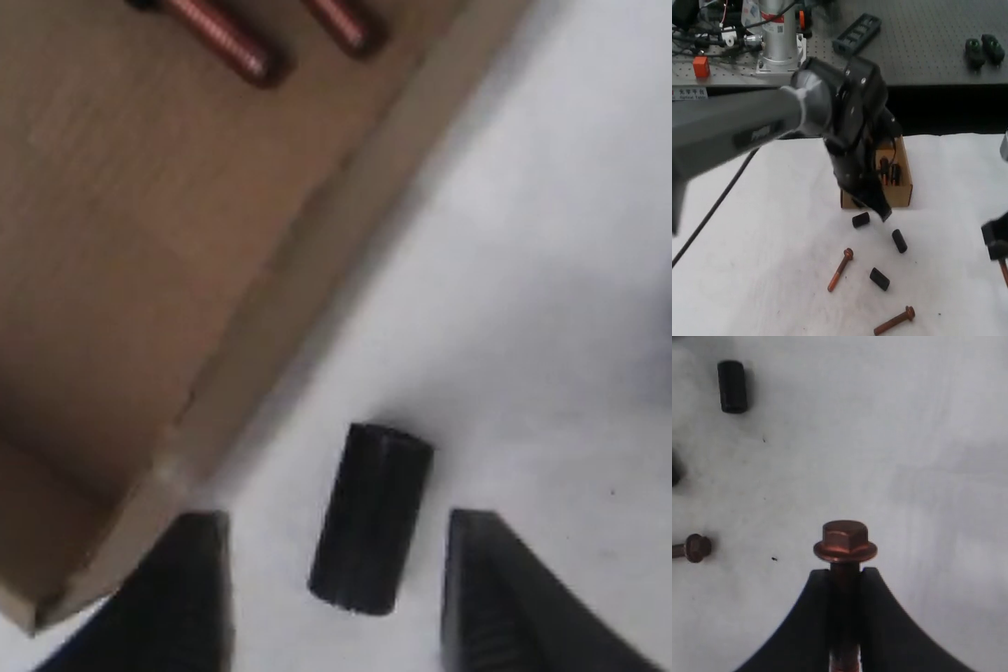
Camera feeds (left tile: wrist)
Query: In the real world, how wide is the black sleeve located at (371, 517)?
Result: Approximately 0.017 m.
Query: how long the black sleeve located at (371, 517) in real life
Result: Approximately 0.035 m.
